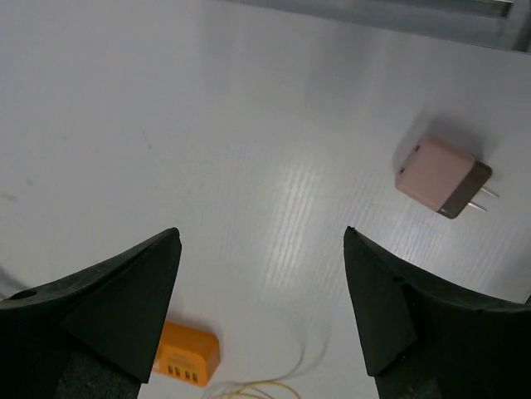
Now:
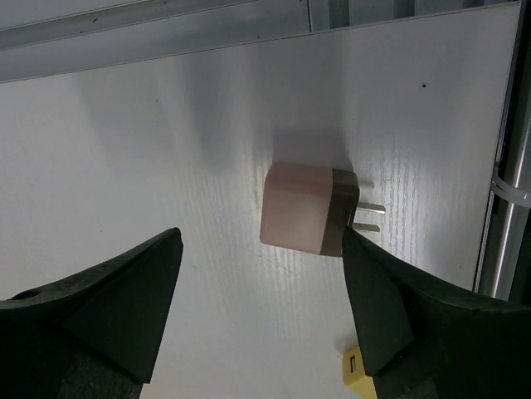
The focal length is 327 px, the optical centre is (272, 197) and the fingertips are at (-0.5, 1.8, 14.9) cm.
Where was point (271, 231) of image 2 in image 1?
[409, 182]
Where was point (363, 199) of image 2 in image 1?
[487, 185]
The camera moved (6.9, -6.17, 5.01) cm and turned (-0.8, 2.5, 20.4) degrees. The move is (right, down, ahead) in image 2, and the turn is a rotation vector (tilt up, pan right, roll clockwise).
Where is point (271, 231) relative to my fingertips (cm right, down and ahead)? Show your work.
Same point in image 1: (409, 182)
Lens distortion: small
With the camera's turn undone = (409, 182) rotated by (0.8, -2.5, -20.4) degrees = (379, 134)
Disparity in x = 379 - 271 = 108 px
Pixels from centre = 379 - 272 = 107 px
Depth = (focal length * move right - pixels from centre * move ahead) / disparity = (327 * 6.9 - 107 * 5.01) / 108 = (2256.3 - 536.07) / 108 = 1720.23 / 108 = 15.9 cm
Right of the camera = (x - centre x) * depth / focal length = (271 - 272) * 15.9 / 327 = 0.0 cm
Down from the camera = (y - centre y) * depth / focal length = (231 - 197) * 15.9 / 327 = 1.7 cm
Offset = (right, down, depth) - fingertips = (0.0, 1.7, 15.9) - (-0.5, 1.8, 14.9) = (0.5, -0.1, 1.0) cm
Is that point where the fingertips would close? maybe
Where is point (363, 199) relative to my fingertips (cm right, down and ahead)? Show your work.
Same point in image 1: (487, 185)
Lens distortion: small
With the camera's turn undone = (487, 185) rotated by (0.8, -2.5, -20.4) degrees = (450, 111)
Disparity in y = 111 - 199 = -88 px
Pixels from centre = 111 - 197 = -86 px
Depth = (focal length * move down - pixels from centre * move ahead) / disparity = (327 * (-6.17) - (-86) * 5.01) / (-88) = (-2017.59 - (-430.86)) / (-88) = -1586.73 / (-88) = 18.0 cm
Right of the camera = (x - centre x) * depth / focal length = (363 - 272) * 18.0 / 327 = 5.0 cm
Down from the camera = (y - centre y) * depth / focal length = (199 - 197) * 18.0 / 327 = 0.1 cm
Offset = (right, down, depth) - fingertips = (5.0, 0.1, 18.0) - (-0.5, 1.8, 14.9) = (5.5, -1.7, 3.1) cm
Is that point where the fingertips would close? no
